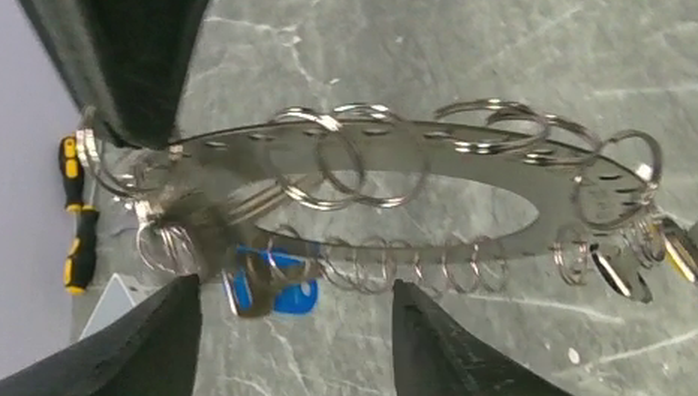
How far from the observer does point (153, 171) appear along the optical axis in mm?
133

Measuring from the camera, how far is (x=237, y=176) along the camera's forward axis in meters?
0.139

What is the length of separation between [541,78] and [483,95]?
0.041 m

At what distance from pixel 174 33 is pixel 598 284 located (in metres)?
0.297

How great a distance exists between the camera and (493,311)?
15.50 inches

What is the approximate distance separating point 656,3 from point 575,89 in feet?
0.206

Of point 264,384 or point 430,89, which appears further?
point 264,384

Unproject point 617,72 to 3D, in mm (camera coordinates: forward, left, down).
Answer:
(381, -155, -72)

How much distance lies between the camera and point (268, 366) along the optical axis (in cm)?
50.7

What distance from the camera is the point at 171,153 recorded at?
0.438 feet

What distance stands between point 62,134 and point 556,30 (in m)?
0.641

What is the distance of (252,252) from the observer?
153 millimetres

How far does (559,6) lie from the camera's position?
0.418 metres

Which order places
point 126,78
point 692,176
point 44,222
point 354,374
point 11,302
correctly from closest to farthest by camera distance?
point 126,78, point 692,176, point 354,374, point 11,302, point 44,222

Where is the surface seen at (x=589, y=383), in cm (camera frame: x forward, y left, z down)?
(34.7, -12.8, 9.9)

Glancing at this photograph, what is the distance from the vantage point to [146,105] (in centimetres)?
12.5

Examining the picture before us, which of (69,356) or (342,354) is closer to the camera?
(69,356)

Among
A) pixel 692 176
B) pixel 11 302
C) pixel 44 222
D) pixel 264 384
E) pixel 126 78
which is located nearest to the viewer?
pixel 126 78

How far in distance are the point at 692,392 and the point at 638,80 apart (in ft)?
0.558

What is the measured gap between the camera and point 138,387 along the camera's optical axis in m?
0.102

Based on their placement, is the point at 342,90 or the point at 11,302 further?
the point at 11,302

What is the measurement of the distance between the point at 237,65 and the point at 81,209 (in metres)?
0.273

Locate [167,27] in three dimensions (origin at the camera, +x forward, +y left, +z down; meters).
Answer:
(0.127, 0.036, -0.033)
